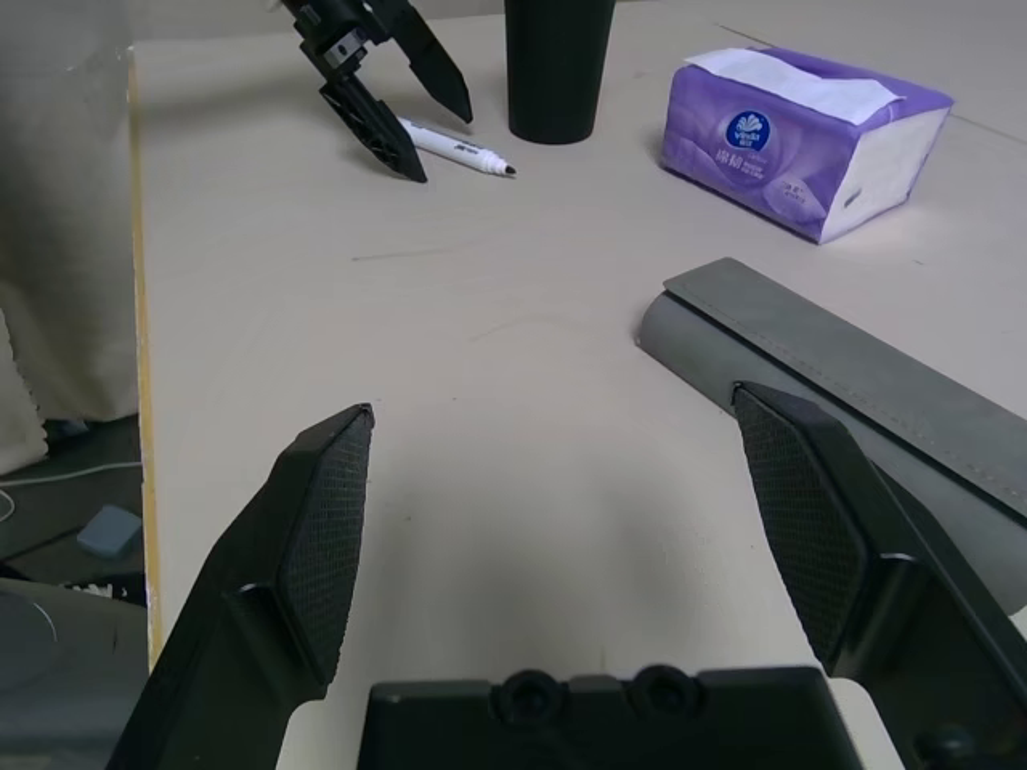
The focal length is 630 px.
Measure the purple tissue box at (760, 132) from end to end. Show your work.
True size ≈ 14.6 cm
Edge pixels: (669, 106), (914, 176)
Apparent size = √((914 − 669)² + (176 − 106)²) = 255 px
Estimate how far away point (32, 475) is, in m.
1.197
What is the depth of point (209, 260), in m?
0.321
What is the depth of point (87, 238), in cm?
104.1
